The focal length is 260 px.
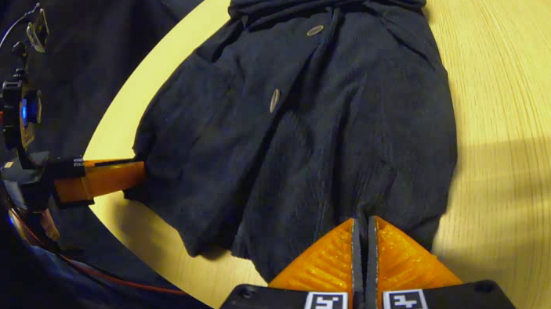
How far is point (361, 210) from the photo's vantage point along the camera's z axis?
14.4 centimetres

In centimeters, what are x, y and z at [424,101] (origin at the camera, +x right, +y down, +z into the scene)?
(10.5, -4.4, 15.9)

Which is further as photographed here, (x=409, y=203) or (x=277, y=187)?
(x=277, y=187)

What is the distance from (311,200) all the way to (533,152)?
0.154 m

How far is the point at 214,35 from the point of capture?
331mm

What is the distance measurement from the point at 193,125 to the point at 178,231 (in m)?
0.116

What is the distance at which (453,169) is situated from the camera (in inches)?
5.05

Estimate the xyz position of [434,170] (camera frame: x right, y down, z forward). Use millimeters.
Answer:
(95, 13, 135)

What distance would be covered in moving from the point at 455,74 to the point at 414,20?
3.52 inches

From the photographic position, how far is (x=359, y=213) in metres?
0.143

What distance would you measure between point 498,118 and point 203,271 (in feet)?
0.849

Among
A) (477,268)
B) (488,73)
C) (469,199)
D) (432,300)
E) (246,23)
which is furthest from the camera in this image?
(246,23)

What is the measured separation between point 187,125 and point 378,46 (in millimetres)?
206

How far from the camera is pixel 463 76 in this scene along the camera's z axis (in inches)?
6.16

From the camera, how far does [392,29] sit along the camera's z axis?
0.208 m

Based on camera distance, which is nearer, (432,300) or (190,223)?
(432,300)

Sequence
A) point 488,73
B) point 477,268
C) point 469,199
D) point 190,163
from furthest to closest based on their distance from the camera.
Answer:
1. point 190,163
2. point 488,73
3. point 469,199
4. point 477,268

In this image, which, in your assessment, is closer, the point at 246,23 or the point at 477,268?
the point at 477,268

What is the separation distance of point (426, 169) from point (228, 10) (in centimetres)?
36.3

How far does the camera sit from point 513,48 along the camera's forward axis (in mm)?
140

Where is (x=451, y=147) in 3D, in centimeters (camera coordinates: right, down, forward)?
(10.8, -0.4, 13.4)

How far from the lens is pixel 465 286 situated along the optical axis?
2.22 inches

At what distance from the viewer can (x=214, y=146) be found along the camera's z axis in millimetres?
219
